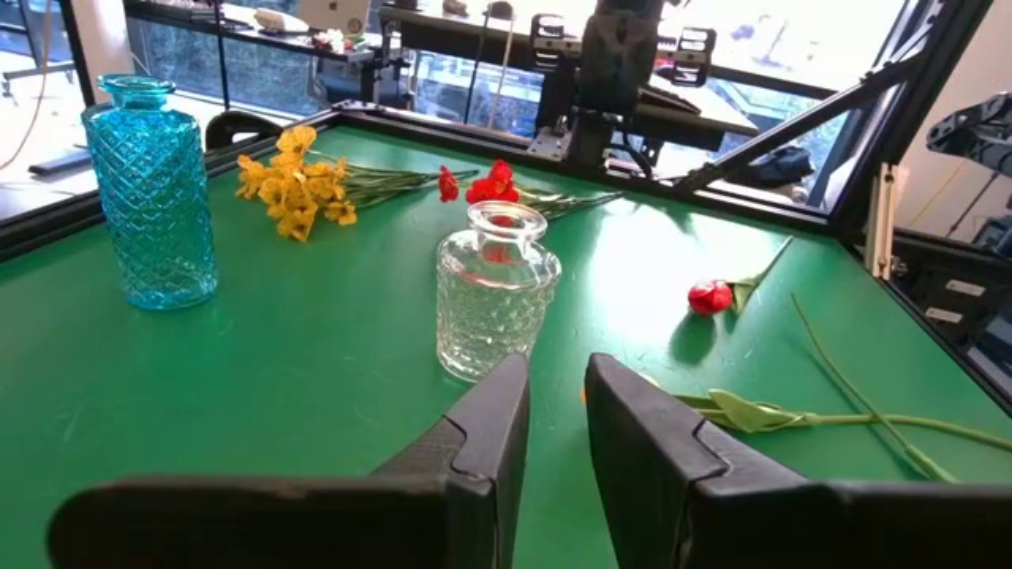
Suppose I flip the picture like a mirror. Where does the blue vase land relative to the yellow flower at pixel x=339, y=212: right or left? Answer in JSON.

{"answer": "right"}

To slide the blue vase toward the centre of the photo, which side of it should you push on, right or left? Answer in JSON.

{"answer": "left"}

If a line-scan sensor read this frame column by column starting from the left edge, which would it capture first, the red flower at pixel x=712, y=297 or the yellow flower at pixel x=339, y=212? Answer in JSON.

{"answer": "the yellow flower"}

